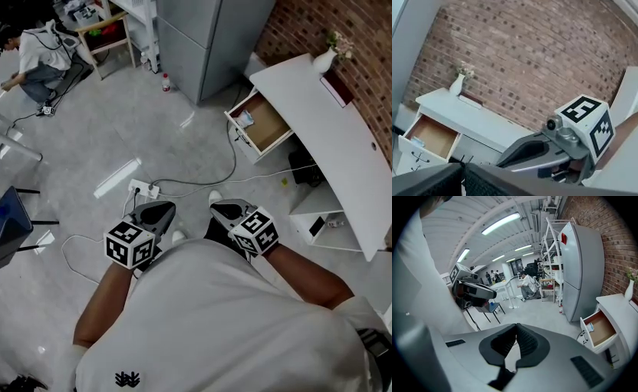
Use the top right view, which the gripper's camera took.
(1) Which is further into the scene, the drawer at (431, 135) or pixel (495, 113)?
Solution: Pixel (495, 113).
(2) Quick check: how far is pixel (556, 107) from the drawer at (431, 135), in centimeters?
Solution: Around 135 cm.
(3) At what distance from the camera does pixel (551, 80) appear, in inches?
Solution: Around 64 in.
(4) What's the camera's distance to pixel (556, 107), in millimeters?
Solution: Around 1690 mm.
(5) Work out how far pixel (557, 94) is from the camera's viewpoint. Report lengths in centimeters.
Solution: Around 167 cm.
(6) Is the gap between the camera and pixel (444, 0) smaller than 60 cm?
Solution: Nope.
